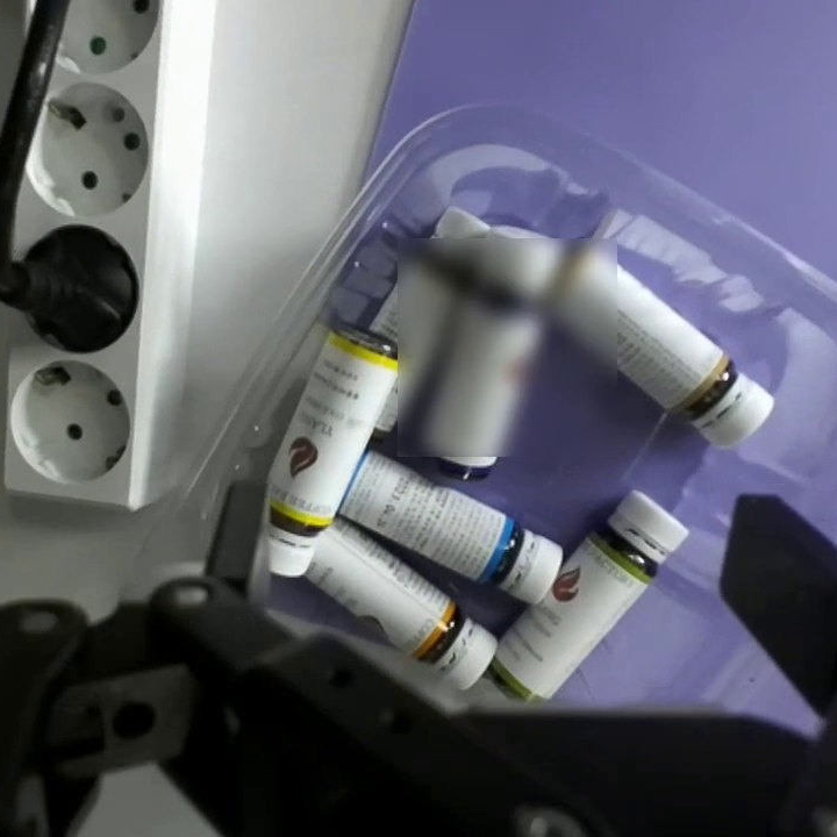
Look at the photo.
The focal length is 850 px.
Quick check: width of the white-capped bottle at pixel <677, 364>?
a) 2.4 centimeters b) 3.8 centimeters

a) 2.4 centimeters

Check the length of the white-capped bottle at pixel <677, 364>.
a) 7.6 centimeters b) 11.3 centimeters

a) 7.6 centimeters

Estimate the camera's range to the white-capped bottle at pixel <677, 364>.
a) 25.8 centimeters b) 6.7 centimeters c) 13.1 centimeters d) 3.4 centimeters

a) 25.8 centimeters

